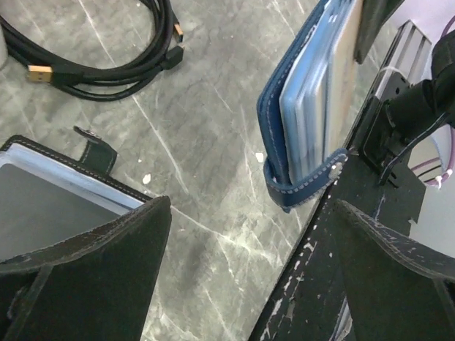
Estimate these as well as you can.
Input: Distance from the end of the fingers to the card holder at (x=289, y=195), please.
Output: 2.0 centimeters from the fingertips.
